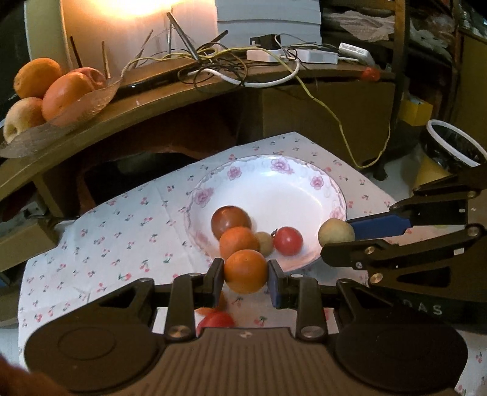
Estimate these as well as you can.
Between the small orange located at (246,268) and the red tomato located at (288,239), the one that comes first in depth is the small orange.
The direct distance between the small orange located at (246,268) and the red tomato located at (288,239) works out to 8.8 cm.
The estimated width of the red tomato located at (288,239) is 2.9 cm.
